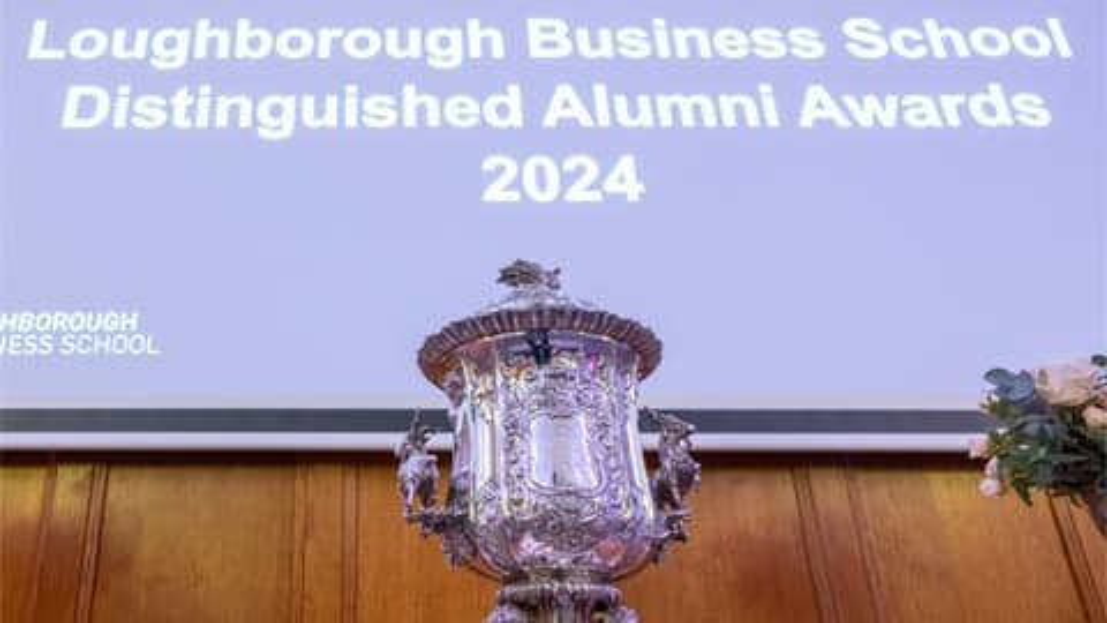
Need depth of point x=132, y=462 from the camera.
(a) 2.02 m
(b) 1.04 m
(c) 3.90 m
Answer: (a)
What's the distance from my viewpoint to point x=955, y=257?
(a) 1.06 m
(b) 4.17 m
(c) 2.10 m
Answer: (c)
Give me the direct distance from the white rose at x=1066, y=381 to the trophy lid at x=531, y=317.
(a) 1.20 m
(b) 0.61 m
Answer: (b)
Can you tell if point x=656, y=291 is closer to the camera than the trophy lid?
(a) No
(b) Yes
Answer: (a)
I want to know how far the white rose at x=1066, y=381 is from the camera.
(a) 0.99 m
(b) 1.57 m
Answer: (b)
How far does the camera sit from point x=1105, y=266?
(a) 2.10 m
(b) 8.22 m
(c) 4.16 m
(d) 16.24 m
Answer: (a)
